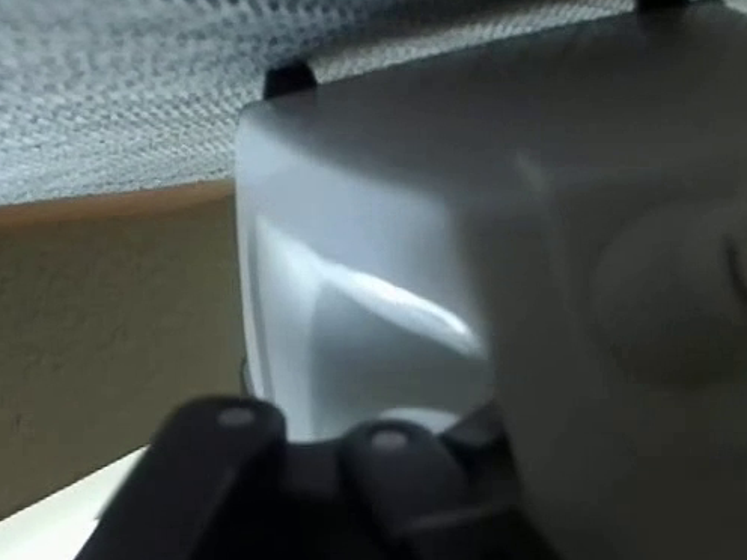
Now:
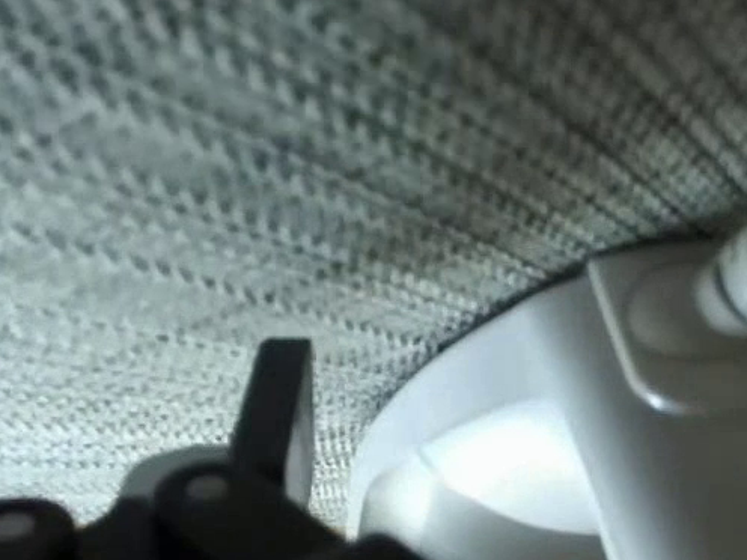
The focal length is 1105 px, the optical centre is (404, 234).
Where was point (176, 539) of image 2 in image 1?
on the gripper
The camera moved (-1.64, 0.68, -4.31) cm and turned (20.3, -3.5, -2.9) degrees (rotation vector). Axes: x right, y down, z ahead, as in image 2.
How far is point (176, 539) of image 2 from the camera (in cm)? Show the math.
Match in image 1: it moves with the camera, so can't triangulate
Depth ≈ 10.8 cm
